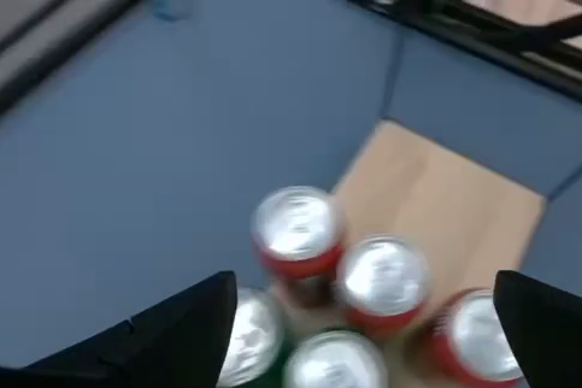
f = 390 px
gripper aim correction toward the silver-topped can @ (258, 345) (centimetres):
5.3 left, 9.4 down
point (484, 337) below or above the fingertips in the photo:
below
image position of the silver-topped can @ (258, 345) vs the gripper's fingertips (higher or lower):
lower
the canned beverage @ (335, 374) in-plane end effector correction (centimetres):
0.7 left, 10.9 down
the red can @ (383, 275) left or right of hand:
right
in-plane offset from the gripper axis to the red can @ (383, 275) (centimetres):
2.5 right, 6.6 down
